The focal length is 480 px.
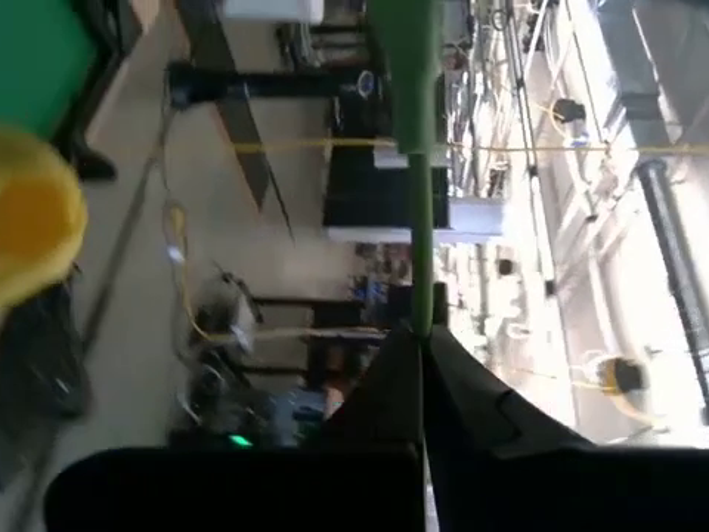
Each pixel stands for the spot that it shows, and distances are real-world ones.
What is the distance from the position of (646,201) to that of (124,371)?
332.4cm

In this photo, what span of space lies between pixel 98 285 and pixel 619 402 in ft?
10.697

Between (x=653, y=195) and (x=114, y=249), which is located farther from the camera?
(x=653, y=195)

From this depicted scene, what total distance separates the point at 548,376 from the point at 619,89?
2.314 metres

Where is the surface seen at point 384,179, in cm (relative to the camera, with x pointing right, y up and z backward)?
(41.7, 116.2, -646.3)

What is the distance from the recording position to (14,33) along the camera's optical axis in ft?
1.489

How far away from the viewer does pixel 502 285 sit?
452.2cm

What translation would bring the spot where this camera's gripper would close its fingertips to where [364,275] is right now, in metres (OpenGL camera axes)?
(0.111, -0.101, -5.779)

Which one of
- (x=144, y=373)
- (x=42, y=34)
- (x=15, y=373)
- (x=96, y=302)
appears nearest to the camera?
(x=42, y=34)

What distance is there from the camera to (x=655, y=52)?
3540mm

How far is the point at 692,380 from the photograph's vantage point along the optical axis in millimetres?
2718

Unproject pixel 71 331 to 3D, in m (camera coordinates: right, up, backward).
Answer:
(-0.544, -0.127, -0.938)

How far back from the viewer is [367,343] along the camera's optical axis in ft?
9.593

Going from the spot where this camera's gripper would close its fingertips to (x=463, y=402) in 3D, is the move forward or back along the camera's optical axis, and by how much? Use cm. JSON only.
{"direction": "back", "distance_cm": 3.8}

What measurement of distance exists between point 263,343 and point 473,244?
2.648 meters

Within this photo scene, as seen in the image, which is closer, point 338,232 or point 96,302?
point 96,302

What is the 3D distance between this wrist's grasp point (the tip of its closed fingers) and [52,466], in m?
2.054

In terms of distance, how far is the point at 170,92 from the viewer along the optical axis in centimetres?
262.3

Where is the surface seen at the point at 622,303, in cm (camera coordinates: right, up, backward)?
(196.2, -27.7, -339.9)

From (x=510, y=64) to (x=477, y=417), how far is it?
225.19 inches

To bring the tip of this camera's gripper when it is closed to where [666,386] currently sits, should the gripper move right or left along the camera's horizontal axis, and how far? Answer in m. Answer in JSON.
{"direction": "right", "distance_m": 1.943}

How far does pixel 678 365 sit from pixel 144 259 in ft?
10.163

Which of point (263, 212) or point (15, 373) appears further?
point (263, 212)

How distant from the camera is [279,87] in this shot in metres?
2.642

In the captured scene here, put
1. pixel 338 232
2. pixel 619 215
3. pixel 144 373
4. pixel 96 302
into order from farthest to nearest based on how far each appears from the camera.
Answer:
pixel 338 232 > pixel 619 215 > pixel 144 373 > pixel 96 302

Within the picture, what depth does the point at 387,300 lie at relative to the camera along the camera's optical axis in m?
3.262

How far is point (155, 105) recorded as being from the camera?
246.2 cm
